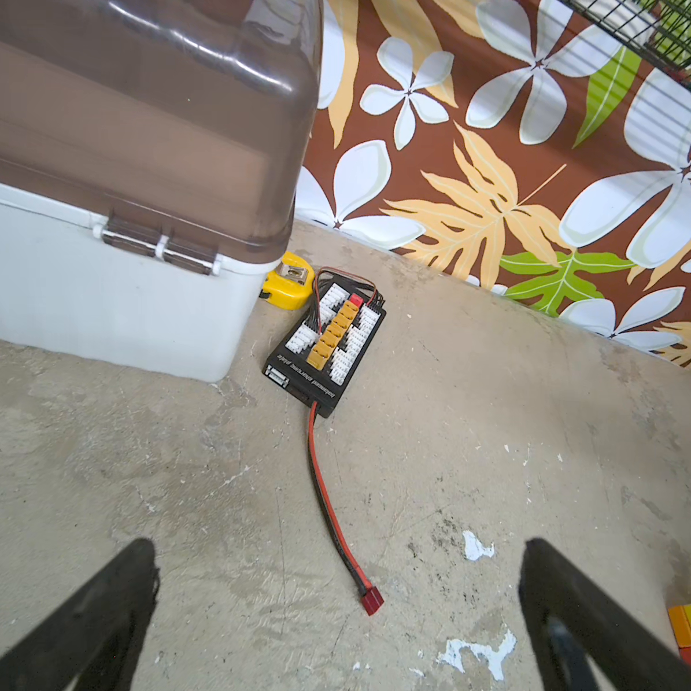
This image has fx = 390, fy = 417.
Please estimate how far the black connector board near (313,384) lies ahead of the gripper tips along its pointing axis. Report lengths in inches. That'd be 8.4 inches.
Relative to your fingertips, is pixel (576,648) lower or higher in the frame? Pixel (576,648) is lower in the frame.
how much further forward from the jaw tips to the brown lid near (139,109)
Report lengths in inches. Looks like 4.5 inches.
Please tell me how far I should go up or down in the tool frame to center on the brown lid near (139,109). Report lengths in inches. That's 3.8 inches up, gripper frame.
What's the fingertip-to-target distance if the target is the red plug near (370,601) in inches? Something like 7.6 inches.
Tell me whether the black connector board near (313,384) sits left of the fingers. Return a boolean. True
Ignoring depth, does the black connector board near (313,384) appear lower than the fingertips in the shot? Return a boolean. False.
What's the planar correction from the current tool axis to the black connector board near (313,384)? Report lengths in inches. Move the gripper 0.7 inches to the left and 3.4 inches down.
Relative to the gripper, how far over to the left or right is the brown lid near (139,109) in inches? About 3.0 inches to the left, I think.
